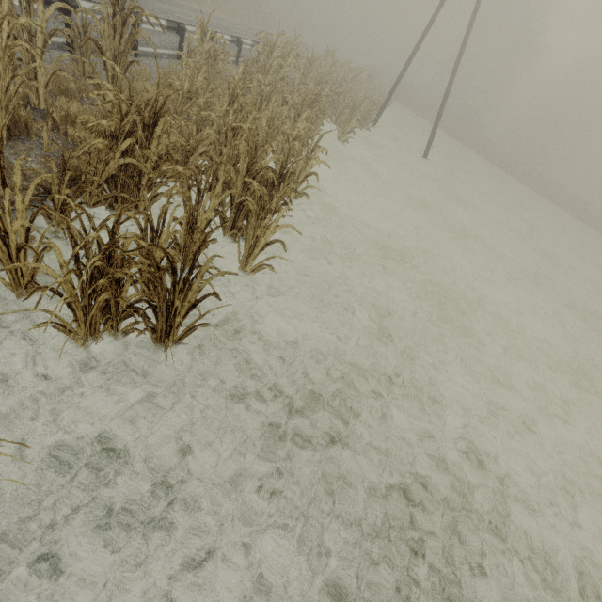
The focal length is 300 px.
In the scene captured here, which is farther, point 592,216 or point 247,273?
point 592,216

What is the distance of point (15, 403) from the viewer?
2619 mm

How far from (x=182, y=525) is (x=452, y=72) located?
2149 cm

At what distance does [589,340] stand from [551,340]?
2699 mm

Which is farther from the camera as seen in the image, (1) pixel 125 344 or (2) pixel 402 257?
(2) pixel 402 257

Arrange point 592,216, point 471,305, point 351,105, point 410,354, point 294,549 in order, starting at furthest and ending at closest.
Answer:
point 592,216
point 351,105
point 471,305
point 410,354
point 294,549

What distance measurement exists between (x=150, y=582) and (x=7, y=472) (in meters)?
1.39

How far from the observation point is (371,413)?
4207 mm

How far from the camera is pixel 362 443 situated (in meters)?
3.83

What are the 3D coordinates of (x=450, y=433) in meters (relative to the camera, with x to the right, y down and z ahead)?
(2.28, 2.02, 4.61)

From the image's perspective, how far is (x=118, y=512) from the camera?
2.44 meters

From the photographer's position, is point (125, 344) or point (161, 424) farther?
point (125, 344)

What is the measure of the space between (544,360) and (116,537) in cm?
937

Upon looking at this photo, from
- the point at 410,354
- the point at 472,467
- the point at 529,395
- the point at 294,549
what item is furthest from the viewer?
the point at 529,395

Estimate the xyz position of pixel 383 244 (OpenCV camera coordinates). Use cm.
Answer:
(226, -156, 827)

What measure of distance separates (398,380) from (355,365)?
0.82 m

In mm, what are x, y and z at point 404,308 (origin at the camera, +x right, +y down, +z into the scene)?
(2238, 172, 6480)

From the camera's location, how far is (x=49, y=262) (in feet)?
11.9

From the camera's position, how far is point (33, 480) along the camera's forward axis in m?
2.35

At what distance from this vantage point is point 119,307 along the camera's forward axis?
288 cm

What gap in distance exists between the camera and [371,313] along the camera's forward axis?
5.82 metres
